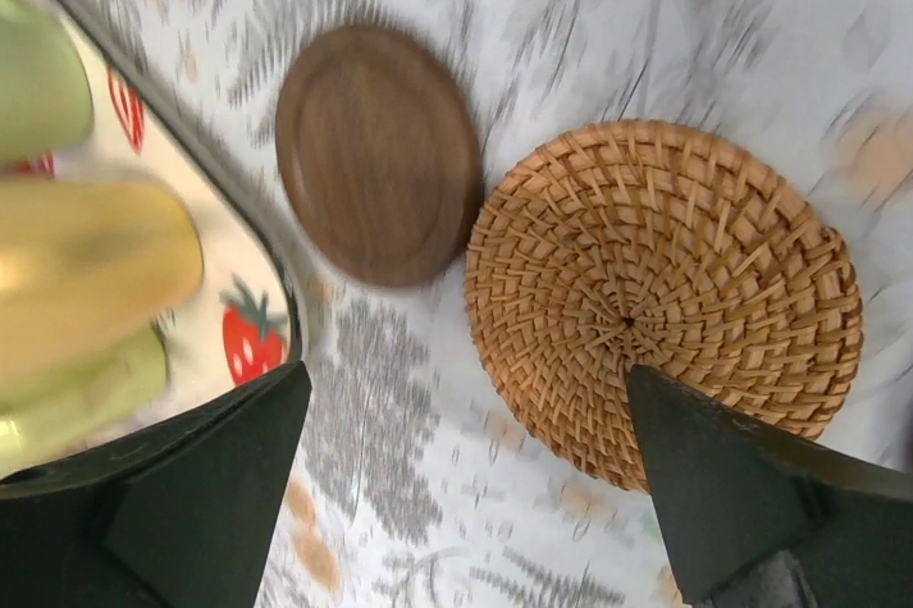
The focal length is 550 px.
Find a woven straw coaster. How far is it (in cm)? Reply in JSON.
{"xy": [654, 259], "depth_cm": 13.9}
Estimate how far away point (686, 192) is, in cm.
12.9
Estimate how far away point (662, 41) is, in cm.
12.7
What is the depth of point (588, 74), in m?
0.14
